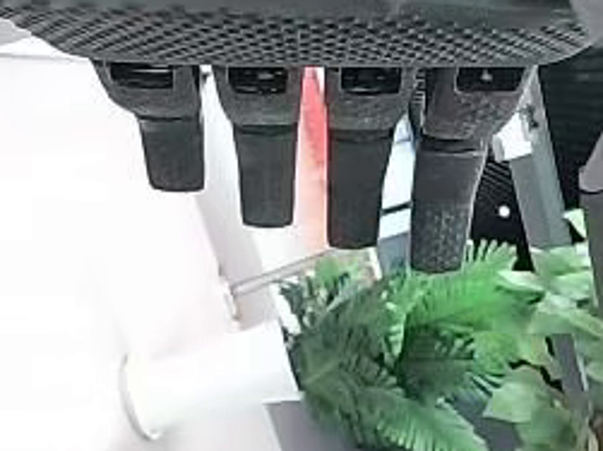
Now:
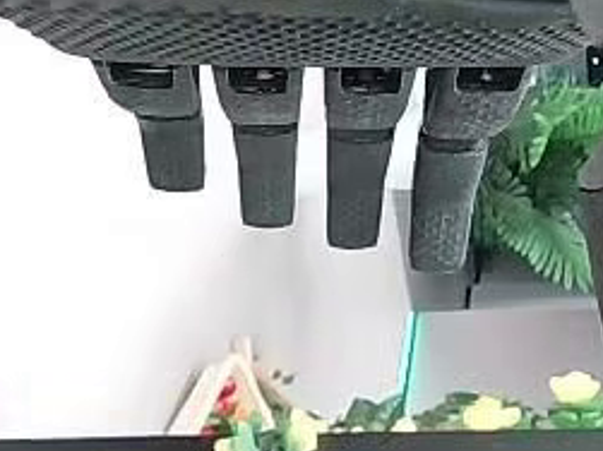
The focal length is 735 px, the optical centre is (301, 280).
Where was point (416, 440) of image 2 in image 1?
out of view
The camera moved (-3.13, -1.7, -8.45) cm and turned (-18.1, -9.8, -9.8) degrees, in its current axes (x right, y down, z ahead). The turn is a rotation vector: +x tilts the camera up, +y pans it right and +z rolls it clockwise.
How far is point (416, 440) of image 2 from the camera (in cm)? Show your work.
Same point in image 1: out of view, so can't triangulate
Depth: about 51.5 cm
